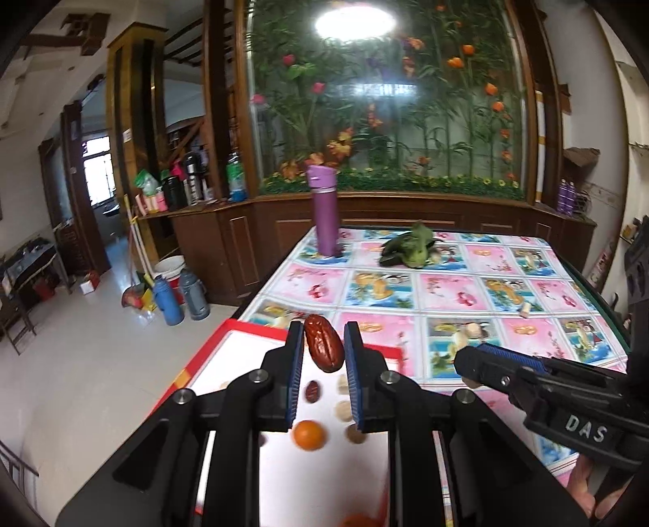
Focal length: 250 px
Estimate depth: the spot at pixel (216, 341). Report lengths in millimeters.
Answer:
326 millimeters
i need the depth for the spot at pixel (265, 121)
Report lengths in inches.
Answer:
51.0 inches
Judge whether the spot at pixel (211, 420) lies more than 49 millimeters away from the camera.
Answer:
yes
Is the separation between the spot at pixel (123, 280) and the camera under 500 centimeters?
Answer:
yes
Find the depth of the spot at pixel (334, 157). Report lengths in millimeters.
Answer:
1301 millimeters
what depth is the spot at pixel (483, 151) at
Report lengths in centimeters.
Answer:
113.6 centimeters
